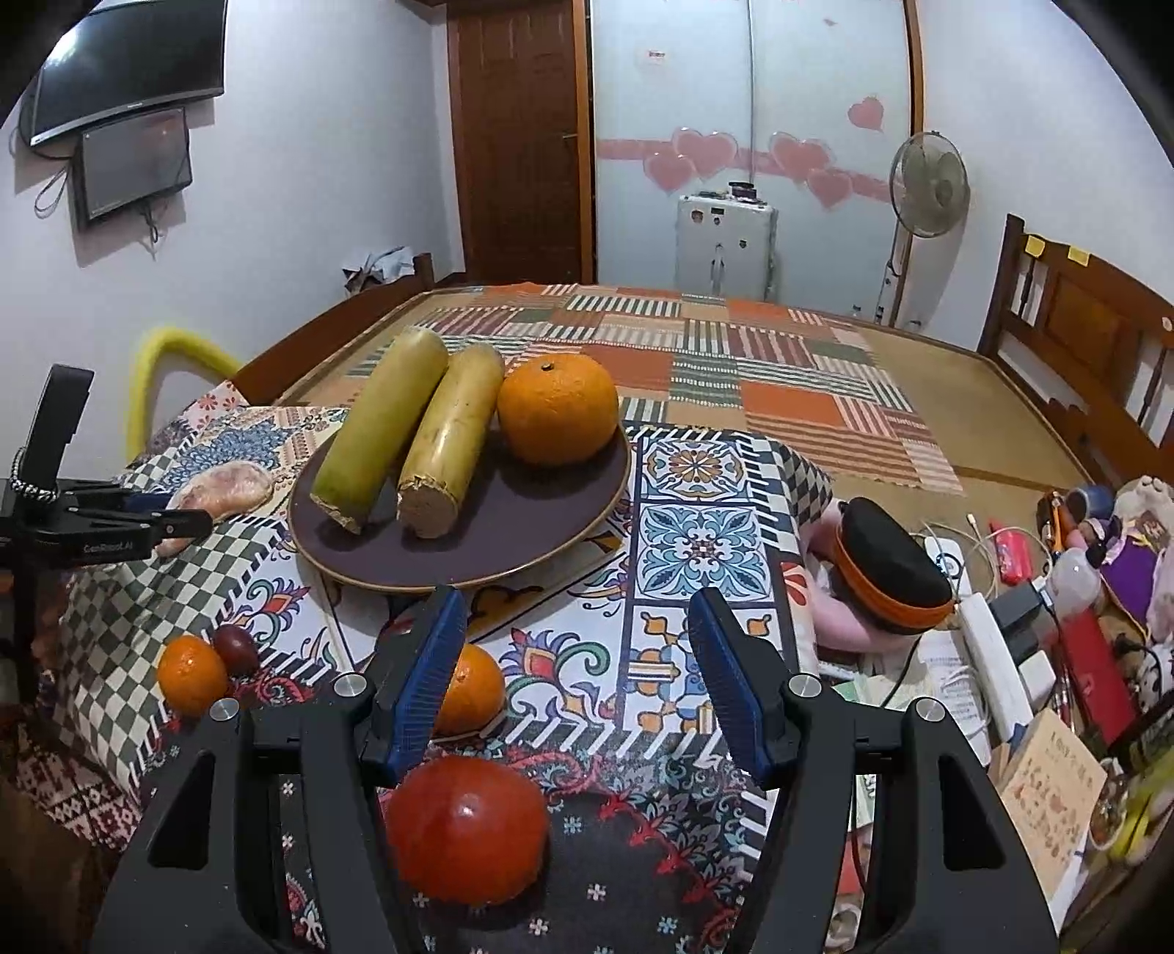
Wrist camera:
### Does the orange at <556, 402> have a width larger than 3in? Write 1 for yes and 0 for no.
0

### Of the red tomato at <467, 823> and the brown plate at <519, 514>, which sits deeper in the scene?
The brown plate

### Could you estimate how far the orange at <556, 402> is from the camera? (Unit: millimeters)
221mm

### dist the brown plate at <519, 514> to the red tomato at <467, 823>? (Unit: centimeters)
15.6cm

